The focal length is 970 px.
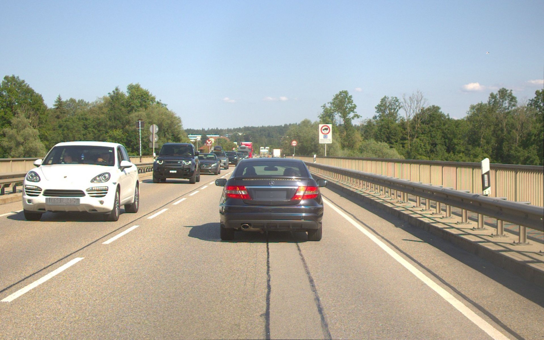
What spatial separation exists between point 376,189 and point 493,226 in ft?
51.3

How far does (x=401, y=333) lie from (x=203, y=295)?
8.62 ft

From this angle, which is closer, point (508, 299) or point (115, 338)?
point (115, 338)

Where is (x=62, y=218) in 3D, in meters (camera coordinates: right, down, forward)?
(-4.32, 1.07, 20.19)

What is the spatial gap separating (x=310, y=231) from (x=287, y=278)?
416cm

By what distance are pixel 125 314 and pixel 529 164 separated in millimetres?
10940

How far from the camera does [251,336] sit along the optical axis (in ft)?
25.5

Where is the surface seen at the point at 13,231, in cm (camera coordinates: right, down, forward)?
(-449, 113, 1700)

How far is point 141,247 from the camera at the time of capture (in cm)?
1456

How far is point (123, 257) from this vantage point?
13247 millimetres

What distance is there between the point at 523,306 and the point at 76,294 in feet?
14.7

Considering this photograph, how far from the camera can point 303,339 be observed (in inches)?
301

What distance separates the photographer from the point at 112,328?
318 inches

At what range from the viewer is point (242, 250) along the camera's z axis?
14359mm

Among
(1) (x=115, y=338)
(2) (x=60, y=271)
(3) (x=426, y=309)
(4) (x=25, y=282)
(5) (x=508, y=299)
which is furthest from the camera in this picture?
(2) (x=60, y=271)

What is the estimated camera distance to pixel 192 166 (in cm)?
4525

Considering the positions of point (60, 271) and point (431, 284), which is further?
point (60, 271)

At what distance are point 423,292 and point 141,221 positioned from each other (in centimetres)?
1034

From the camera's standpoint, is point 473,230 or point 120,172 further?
point 120,172

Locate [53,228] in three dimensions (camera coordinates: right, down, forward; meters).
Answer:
(-3.93, 1.12, 17.56)

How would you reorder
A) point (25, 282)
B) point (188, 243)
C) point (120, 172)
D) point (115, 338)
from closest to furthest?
point (115, 338) → point (25, 282) → point (188, 243) → point (120, 172)

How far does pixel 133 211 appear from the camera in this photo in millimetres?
22455

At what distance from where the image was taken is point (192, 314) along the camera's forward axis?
8801mm
